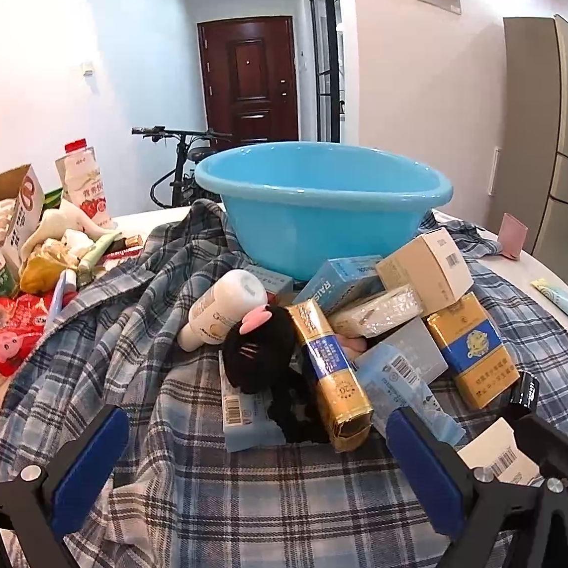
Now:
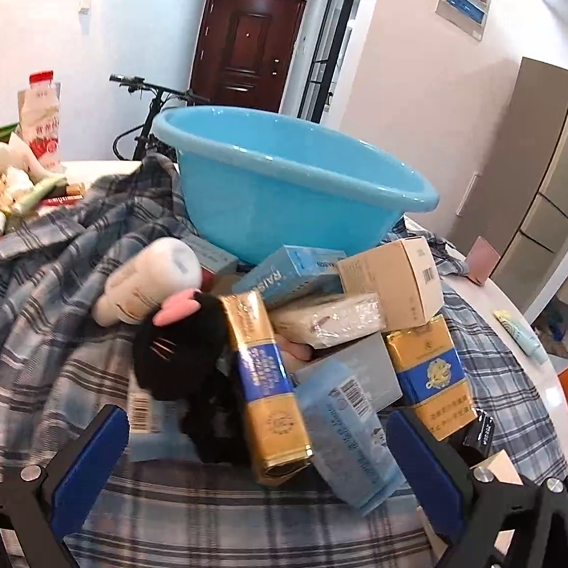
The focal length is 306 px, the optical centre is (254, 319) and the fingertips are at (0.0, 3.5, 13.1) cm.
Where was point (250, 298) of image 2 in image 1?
[309, 305]
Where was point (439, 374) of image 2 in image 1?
[478, 343]
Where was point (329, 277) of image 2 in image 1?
[370, 279]
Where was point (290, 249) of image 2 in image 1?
[333, 262]
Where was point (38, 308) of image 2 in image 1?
[130, 343]
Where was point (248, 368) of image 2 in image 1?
[315, 355]
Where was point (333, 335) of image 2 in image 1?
[380, 324]
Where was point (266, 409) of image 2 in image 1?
[332, 382]
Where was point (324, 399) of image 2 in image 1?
[379, 375]
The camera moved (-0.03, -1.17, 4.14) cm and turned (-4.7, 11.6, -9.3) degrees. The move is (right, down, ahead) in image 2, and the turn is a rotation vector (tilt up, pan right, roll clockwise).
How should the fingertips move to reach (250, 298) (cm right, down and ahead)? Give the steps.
In image 1: (309, 305)
Lens distortion: small
Without the rotation = (309, 305) rotated by (4.7, -11.6, 9.3) degrees = (250, 284)
Parallax in y = 284 - 298 = -14 px
Pixels from centre = 284 - 319 = -35 px
Depth = (focal length * move down - pixels from centre * move ahead) / parallax = (306 * (-1.17) - (-35) * 4.14) / (-14) = (-358.02 - (-144.9)) / (-14) = -213.12 / (-14) = 15.2 cm
Right of the camera = (x - centre x) * depth / focal length = (250 - 254) * 15.2 / 306 = -0.2 cm
Down from the camera = (y - centre y) * depth / focal length = (298 - 319) * 15.2 / 306 = -1.0 cm
From the fingertips = (right, down, depth) - fingertips = (-0.2, -1.0, 15.2) - (0.0, 3.5, 13.1) = (-0.2, -4.5, 2.1) cm
Between the fingers? no
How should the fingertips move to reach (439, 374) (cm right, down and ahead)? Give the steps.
In image 1: (478, 343)
Lens distortion: too large to triangulate
Depth by eye ≈ 18.1 cm
Right of the camera ≈ 12.8 cm
Down from the camera ≈ 3.8 cm
From the fingertips = (right, down, depth) - fingertips = (12.8, 3.8, 18.1) - (0.0, 3.5, 13.1) = (12.8, 0.3, 5.0) cm
Between the fingers? no
